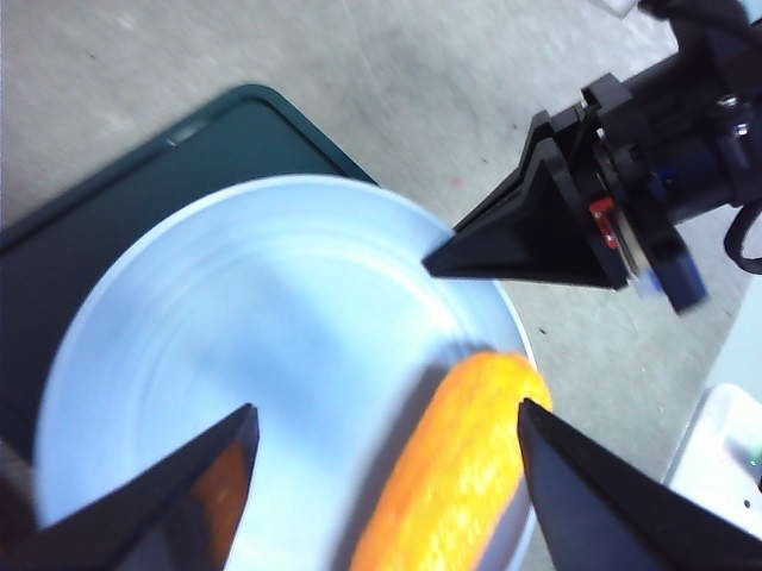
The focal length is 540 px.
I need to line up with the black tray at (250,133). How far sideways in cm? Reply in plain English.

Roughly 10.2 cm left for the black tray.

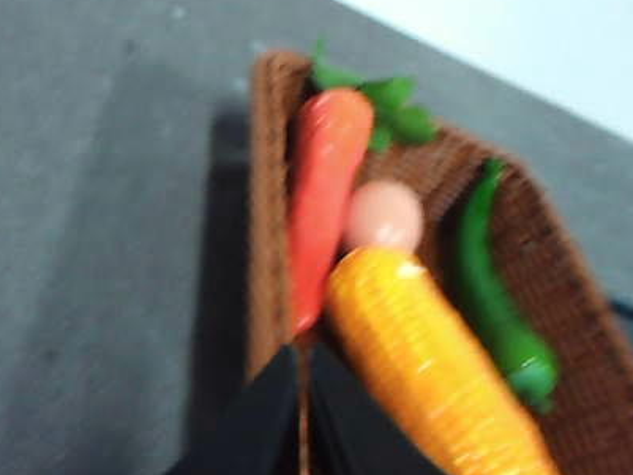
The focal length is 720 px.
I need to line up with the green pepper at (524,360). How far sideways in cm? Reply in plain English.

Roughly 9.8 cm right for the green pepper at (524,360).

